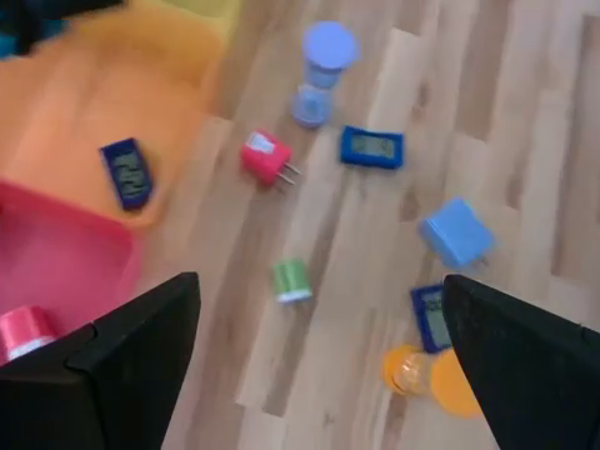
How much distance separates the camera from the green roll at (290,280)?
approximately 0.346 m
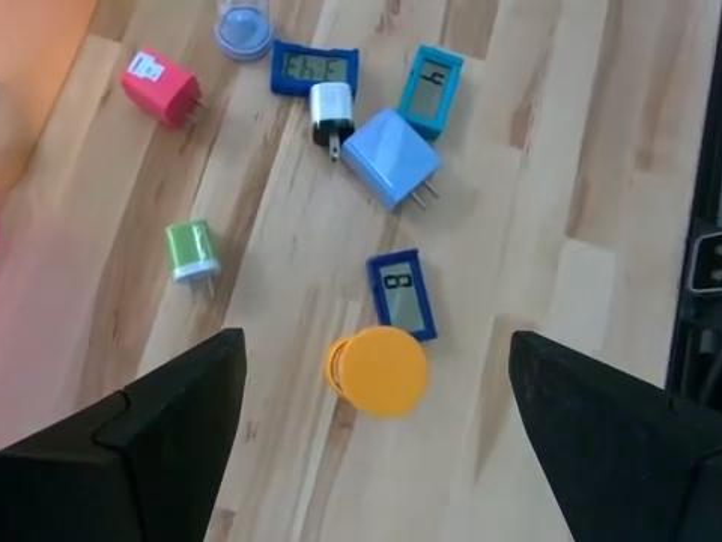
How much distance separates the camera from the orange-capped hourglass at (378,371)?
approximately 0.236 m
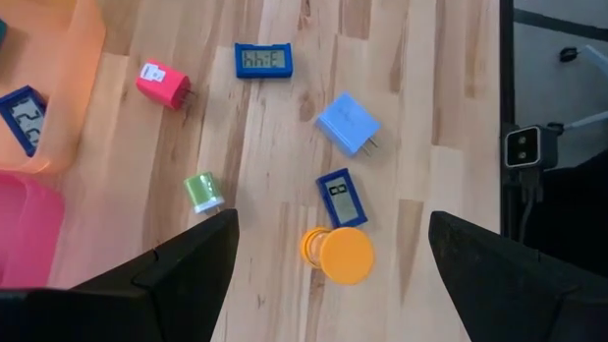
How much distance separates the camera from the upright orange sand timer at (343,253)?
approximately 0.247 m
